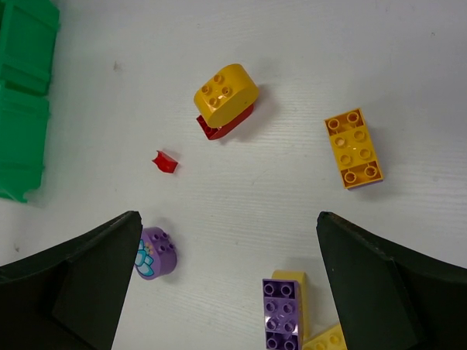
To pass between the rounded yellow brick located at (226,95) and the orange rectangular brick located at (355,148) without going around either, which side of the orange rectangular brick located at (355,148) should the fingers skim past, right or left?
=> left
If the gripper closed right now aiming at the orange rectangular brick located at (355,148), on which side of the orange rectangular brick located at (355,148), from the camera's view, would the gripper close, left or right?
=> left
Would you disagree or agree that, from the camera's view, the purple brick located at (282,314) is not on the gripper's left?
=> agree
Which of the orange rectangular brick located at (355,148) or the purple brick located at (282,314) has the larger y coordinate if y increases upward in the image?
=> the orange rectangular brick
